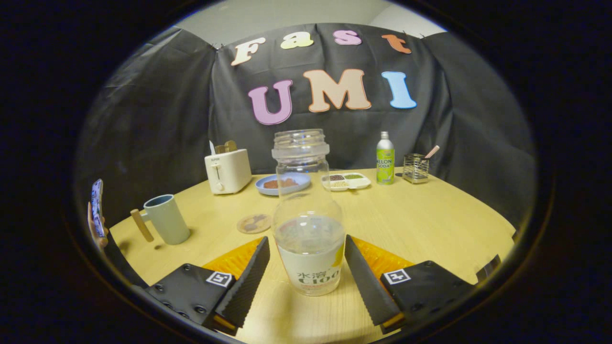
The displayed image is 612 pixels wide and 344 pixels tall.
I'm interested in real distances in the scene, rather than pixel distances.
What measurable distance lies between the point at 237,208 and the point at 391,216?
1.411 ft

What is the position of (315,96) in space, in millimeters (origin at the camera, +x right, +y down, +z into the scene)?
(37, -550, 803)

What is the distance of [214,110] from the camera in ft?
3.291

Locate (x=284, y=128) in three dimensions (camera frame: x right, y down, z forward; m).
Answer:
(-0.151, -0.346, 0.905)

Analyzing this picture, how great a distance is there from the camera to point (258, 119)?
931 millimetres

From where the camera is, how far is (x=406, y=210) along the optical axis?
321 mm

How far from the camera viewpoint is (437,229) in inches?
8.73

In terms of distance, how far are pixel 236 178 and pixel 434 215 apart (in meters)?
0.664

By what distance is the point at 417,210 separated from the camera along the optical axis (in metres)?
0.311

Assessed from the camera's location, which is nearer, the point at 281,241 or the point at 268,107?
the point at 281,241

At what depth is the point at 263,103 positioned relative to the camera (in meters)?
0.895

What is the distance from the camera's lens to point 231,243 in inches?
10.62

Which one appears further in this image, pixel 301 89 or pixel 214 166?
pixel 301 89

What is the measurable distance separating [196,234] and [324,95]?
3.094ft

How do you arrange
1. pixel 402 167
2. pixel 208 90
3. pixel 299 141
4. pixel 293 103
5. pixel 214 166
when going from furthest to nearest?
pixel 208 90
pixel 293 103
pixel 402 167
pixel 214 166
pixel 299 141

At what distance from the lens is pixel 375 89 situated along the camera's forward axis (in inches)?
27.83

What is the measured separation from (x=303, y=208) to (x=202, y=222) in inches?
15.84

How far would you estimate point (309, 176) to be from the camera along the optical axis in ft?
0.341

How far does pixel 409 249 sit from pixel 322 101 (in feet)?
2.920

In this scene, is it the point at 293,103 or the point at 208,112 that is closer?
the point at 293,103

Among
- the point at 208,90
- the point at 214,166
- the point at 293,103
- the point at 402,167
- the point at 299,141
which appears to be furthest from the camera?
the point at 208,90

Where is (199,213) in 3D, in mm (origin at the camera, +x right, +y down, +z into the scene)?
(-360, 131, 408)

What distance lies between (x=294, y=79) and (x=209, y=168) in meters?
0.784
